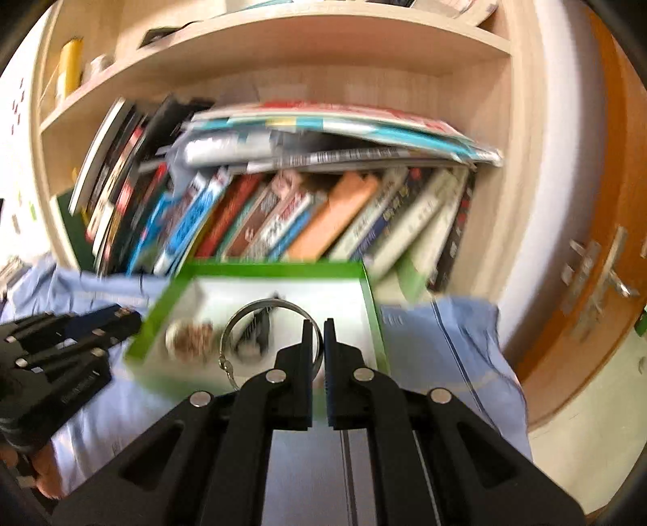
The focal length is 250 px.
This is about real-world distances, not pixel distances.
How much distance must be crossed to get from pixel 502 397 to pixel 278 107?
1.403 ft

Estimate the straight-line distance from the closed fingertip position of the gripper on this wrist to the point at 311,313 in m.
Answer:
0.244

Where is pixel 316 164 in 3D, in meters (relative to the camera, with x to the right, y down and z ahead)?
(-0.004, -0.109, 0.257)

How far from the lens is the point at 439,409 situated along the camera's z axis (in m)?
0.058

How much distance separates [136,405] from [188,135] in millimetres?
341

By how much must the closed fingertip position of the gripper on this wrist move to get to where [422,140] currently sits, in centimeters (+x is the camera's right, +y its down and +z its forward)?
(9.5, -15.2, 6.9)

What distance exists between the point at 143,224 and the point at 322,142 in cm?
30.2

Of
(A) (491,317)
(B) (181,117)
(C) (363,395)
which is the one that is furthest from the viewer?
(B) (181,117)

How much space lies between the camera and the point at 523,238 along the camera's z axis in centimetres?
22.6

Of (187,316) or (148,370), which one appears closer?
(148,370)

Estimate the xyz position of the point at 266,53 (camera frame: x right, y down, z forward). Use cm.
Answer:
(-7.9, -31.2, 26.5)

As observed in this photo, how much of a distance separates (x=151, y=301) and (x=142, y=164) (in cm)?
24.4

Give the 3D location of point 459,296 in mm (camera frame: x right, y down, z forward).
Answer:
(218, 51, 343)

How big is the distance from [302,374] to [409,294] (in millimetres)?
347

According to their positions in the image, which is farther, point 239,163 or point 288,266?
point 288,266

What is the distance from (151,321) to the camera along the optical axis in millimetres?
258

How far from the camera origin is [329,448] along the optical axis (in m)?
0.199

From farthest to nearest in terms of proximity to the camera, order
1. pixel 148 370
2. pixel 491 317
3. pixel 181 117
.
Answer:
pixel 181 117 → pixel 491 317 → pixel 148 370

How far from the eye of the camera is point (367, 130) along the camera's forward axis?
0.668 feet

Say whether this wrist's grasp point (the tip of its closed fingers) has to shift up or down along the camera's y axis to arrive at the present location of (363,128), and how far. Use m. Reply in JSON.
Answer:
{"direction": "up", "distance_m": 0.161}

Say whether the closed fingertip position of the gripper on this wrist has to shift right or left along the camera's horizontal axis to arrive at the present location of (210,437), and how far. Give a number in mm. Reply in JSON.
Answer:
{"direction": "left", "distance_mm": 33}

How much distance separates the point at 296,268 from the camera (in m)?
0.363

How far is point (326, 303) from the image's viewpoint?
0.387 m

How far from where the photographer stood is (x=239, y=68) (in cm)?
32.5

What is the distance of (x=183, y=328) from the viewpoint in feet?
0.943

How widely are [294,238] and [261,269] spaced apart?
2.63 inches

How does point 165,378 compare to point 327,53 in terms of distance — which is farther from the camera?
point 327,53
